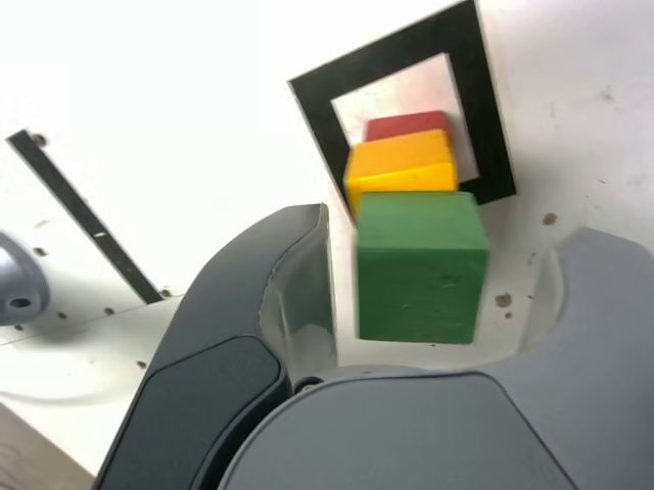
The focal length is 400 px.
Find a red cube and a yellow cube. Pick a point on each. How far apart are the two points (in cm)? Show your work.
Red cube: at (404, 126), depth ≈ 20.6 cm
Yellow cube: at (400, 164), depth ≈ 15.2 cm
Offset across the image ≈ 3.3 cm
Depth offset = 20.6 − 15.2 = 5.4 cm
Total distance = √(offset across the image² + depth offset²) = √(3.3² + 5.4²) = 6.3 cm
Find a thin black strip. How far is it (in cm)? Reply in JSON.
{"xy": [82, 219], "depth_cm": 28.7}
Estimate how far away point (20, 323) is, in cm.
34.1
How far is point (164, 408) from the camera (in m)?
0.06
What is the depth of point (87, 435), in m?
0.47
